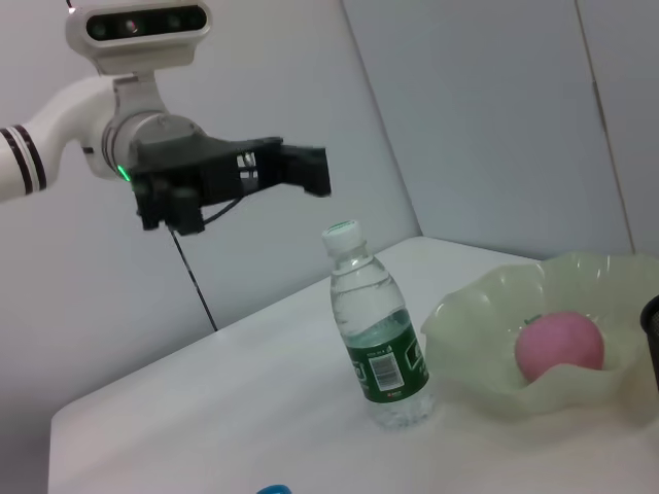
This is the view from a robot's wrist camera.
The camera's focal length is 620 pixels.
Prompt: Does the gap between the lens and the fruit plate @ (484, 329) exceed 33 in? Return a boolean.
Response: false

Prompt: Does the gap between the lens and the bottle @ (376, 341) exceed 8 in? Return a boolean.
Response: true

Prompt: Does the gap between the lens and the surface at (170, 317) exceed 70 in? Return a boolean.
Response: false

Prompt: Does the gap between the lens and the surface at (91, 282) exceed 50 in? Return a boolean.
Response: false

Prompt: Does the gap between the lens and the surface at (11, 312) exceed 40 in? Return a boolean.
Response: false

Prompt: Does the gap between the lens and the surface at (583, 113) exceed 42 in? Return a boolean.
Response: false

